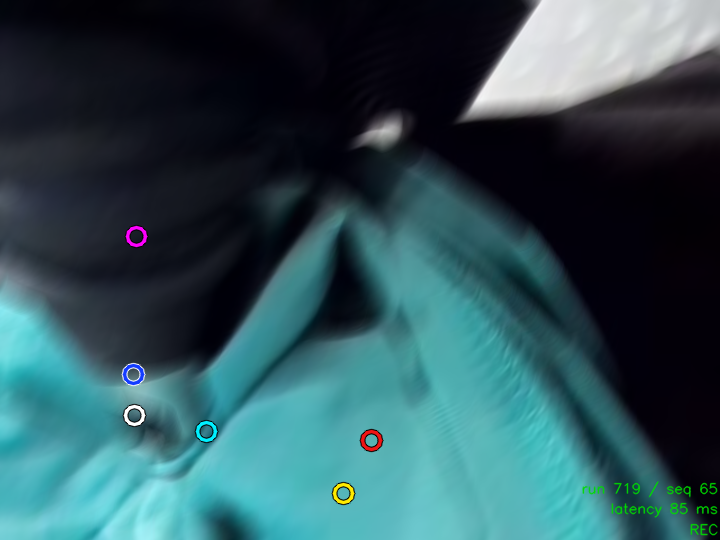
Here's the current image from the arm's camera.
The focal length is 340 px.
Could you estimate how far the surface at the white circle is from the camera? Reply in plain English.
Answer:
It's about 6.7 centimeters away.
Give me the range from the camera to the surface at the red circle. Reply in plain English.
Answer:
It's roughly 6.2 centimeters from the lens.
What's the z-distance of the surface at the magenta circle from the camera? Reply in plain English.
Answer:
That's 4.9 centimeters.
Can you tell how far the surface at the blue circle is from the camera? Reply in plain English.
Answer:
6.3 centimeters.
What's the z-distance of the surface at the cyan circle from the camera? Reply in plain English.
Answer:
Its depth is about 6.8 centimeters.
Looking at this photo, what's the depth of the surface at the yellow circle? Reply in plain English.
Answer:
Around 6.7 centimeters.
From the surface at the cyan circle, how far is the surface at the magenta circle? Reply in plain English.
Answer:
It comes to 4.1 centimeters.
